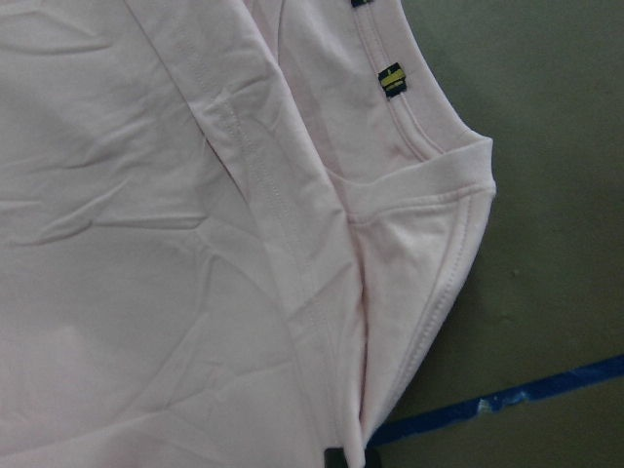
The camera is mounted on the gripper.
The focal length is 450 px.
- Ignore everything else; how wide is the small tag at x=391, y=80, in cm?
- Probably around 1.3 centimeters.
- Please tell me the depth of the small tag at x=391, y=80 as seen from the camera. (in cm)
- Depth: 23.3 centimeters.
